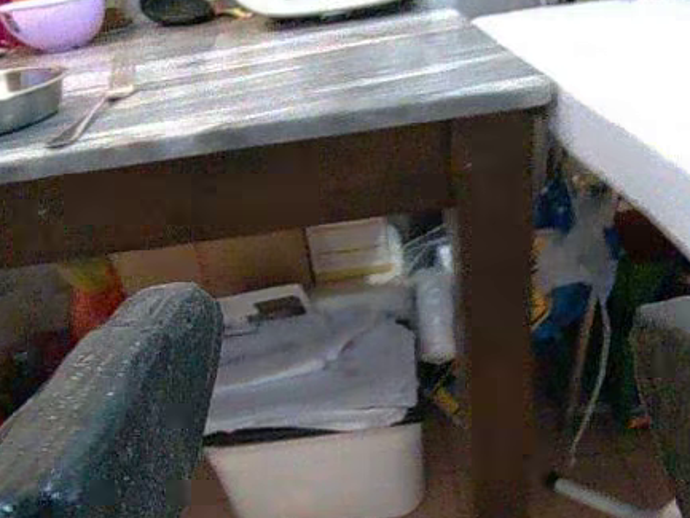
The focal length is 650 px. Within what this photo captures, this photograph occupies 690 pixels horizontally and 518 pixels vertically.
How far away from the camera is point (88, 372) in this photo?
0.070 m

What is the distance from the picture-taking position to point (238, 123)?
1.484 feet

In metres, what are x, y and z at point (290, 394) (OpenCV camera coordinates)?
(-0.075, 0.189, 0.896)

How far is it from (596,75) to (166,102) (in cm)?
33.0

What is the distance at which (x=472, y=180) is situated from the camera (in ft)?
1.627

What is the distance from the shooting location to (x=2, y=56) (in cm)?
93.8

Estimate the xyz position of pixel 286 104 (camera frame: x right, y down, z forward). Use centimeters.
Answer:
(-4.2, -11.2, 47.7)

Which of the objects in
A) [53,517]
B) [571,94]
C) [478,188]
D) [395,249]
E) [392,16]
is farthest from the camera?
[395,249]

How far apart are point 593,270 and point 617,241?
0.199 feet

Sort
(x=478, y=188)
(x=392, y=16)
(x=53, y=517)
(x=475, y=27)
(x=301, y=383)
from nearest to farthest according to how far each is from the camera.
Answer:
(x=53, y=517), (x=478, y=188), (x=475, y=27), (x=392, y=16), (x=301, y=383)

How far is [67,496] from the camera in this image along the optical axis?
0.191ft

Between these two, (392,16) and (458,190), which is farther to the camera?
(392,16)

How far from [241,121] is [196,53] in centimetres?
32.9

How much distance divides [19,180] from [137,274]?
21.85 inches

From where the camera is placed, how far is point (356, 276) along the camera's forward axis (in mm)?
1103

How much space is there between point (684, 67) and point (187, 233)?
376mm

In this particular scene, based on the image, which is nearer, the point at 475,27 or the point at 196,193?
the point at 196,193

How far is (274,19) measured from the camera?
2.850 feet

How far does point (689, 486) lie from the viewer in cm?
8.4

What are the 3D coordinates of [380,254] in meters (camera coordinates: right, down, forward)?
(0.060, -0.008, 1.099)

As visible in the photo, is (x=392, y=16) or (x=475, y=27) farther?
(x=392, y=16)

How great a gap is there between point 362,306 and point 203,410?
946mm

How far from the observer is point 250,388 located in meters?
0.914
